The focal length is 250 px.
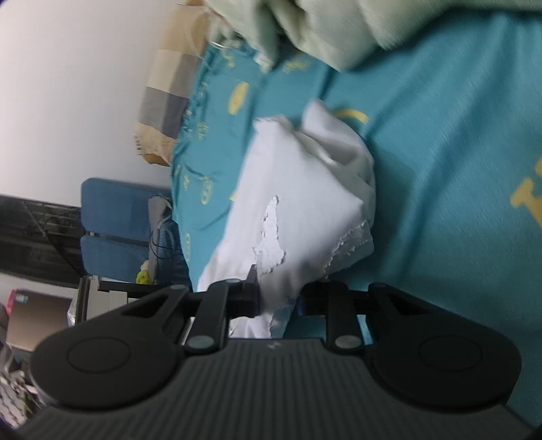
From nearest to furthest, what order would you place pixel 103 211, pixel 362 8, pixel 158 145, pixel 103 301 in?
pixel 362 8, pixel 103 301, pixel 158 145, pixel 103 211

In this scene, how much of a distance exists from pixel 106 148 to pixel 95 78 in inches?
15.59

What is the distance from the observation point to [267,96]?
33.1 centimetres

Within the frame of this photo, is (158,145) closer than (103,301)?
No

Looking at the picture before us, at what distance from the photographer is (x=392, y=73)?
155mm

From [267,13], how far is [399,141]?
0.594ft

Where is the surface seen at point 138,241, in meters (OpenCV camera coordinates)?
(-0.872, 0.190, 1.422)

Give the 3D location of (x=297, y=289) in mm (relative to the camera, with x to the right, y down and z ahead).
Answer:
(9, 34, 107)

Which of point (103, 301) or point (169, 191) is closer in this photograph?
point (103, 301)

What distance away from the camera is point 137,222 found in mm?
1376

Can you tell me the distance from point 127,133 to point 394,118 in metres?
1.351

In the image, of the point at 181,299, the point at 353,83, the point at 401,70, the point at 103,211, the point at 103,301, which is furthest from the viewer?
the point at 103,211

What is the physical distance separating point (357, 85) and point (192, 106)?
2.368 feet

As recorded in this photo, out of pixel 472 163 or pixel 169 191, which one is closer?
pixel 472 163

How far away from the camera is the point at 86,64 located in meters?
0.819

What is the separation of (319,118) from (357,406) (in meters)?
0.160

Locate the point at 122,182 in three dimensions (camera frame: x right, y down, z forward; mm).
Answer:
(-896, -168, 1273)

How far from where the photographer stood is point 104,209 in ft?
4.131

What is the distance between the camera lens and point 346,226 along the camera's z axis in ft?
0.331

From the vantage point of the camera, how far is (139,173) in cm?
128.3

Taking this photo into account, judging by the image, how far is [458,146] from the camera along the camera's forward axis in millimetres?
106

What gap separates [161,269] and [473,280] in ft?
4.139

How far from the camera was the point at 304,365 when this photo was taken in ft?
0.161
